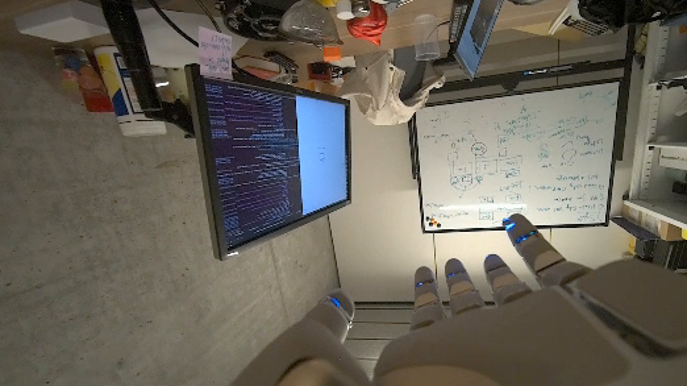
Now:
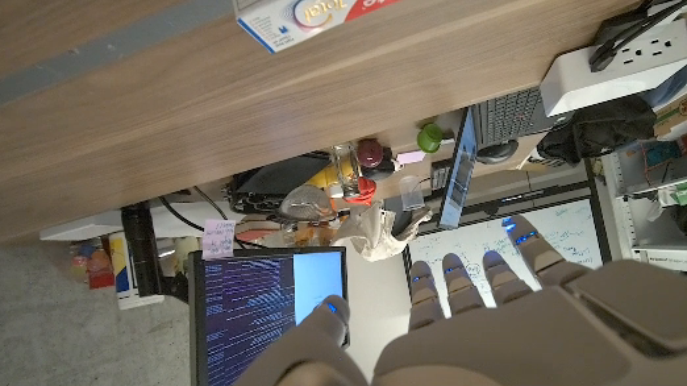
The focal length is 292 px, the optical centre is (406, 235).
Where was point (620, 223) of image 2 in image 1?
[644, 115]
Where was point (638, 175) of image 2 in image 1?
[683, 59]
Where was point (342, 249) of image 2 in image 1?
[347, 103]
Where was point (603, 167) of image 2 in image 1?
[647, 44]
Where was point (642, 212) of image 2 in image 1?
[672, 105]
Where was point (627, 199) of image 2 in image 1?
[660, 87]
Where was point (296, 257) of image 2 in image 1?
[299, 99]
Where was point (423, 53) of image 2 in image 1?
out of view
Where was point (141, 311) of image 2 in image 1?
[145, 145]
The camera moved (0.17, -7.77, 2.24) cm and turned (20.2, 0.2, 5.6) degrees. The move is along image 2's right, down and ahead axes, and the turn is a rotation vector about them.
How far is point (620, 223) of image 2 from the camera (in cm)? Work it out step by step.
In image 1: (644, 115)
Lens distortion: small, but non-square pixels can throw off triangulation
Estimated depth ≈ 183.8 cm
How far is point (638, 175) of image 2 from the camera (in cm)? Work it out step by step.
In image 1: (683, 59)
Lens distortion: small, but non-square pixels can throw off triangulation
Estimated depth ≈ 184.3 cm
